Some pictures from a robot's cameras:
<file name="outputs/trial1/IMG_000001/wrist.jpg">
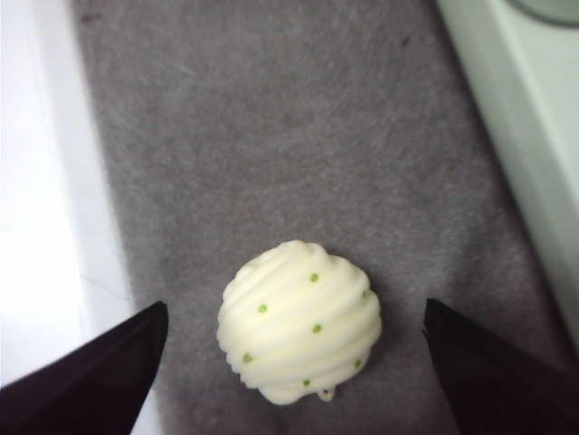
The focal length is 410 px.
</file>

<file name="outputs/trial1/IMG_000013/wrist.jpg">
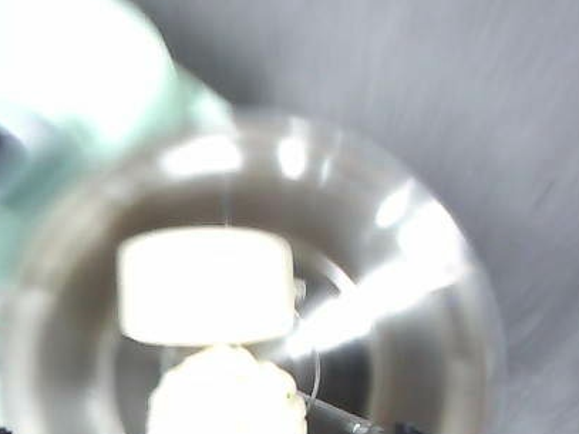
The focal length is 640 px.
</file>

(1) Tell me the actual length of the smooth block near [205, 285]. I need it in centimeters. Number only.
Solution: 6.3
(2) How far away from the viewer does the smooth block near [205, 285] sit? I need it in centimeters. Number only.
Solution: 21.3
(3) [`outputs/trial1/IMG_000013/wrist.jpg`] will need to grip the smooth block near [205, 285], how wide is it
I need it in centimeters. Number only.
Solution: 4.1
